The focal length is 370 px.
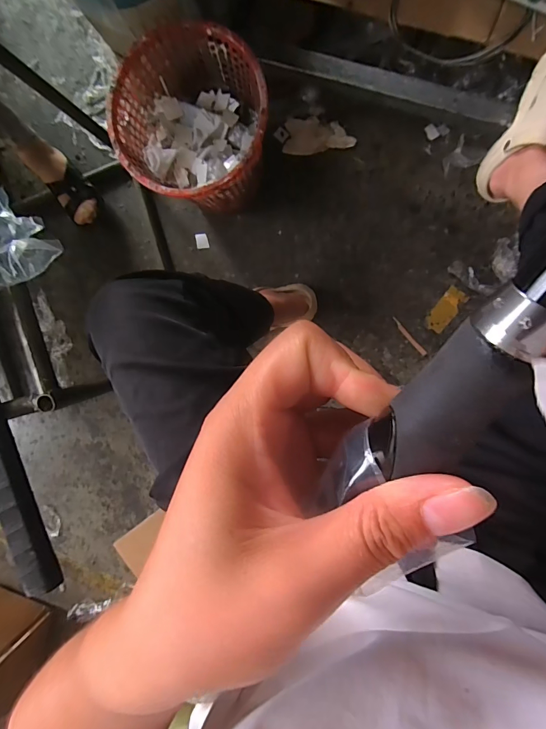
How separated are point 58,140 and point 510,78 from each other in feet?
3.40

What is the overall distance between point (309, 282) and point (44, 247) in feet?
1.98

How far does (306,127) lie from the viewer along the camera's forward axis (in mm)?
844

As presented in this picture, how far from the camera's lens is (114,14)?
651 mm

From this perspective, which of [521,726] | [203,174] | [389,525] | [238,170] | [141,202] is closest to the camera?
[389,525]

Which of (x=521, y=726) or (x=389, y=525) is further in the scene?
(x=521, y=726)

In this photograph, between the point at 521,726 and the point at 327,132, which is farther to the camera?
the point at 327,132

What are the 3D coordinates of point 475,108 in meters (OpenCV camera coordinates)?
(0.350, -0.440, 0.637)

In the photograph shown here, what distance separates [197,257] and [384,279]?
0.46 meters

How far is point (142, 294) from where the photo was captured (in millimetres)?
467

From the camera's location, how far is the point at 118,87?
653 mm

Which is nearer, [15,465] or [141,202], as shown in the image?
[15,465]

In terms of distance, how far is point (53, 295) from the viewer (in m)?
0.99

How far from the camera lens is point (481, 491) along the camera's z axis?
3.75 inches

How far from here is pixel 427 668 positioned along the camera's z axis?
190mm

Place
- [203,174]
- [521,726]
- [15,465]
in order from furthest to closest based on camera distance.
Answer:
[203,174] > [15,465] > [521,726]

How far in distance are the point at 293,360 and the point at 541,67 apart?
2.439 feet

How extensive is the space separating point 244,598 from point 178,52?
843 millimetres

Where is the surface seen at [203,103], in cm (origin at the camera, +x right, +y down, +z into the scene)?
(-14.0, -53.0, 75.0)

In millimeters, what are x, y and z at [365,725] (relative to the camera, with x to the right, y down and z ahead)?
(44, 171, 175)

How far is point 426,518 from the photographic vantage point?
99 mm

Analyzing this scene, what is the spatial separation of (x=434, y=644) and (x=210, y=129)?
83.0 centimetres

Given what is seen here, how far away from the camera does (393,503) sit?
102mm
